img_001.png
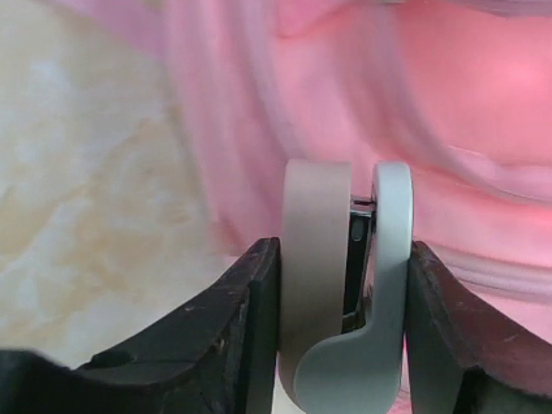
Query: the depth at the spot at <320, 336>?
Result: 12.9 cm
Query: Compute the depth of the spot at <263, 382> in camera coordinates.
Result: 11.5 cm
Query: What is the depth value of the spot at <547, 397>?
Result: 4.1 cm
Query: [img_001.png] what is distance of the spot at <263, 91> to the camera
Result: 17.7 cm
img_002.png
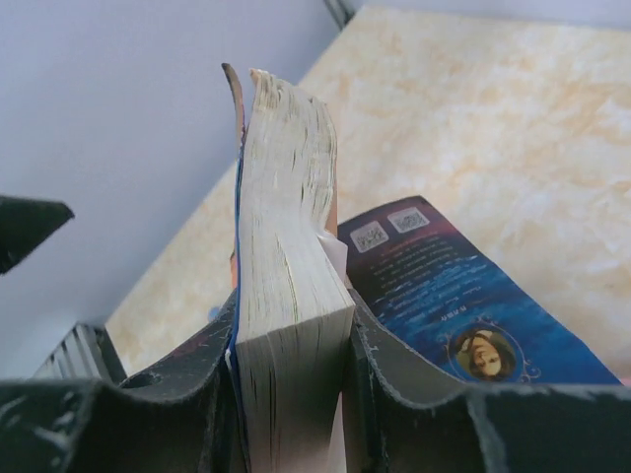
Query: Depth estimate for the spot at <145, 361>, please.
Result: 61.1 cm
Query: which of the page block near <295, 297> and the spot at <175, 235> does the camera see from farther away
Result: the spot at <175, 235>
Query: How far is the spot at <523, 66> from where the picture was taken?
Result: 50.1 cm
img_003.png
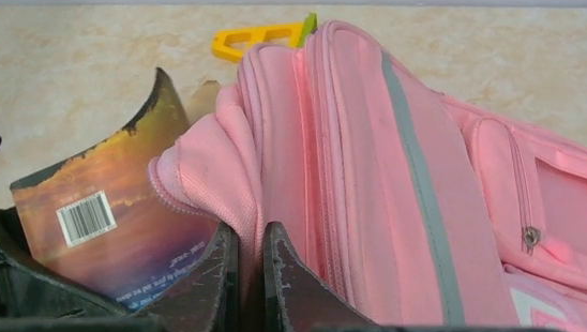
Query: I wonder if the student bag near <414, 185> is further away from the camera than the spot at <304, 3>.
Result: no
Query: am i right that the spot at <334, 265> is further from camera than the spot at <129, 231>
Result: no
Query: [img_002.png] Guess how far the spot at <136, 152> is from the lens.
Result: 67.6 cm
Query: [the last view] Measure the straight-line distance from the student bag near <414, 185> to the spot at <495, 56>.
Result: 46.4 cm
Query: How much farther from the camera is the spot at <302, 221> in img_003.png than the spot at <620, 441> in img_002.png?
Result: 13.1 cm
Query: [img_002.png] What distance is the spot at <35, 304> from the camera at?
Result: 68.3 cm
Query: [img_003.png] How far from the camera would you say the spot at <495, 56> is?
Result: 58.9 cm
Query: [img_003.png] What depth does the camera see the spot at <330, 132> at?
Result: 18.4 cm
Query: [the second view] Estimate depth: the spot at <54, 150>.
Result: 60.5 cm
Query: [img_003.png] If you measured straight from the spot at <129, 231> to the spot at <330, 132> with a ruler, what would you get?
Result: 13.2 cm
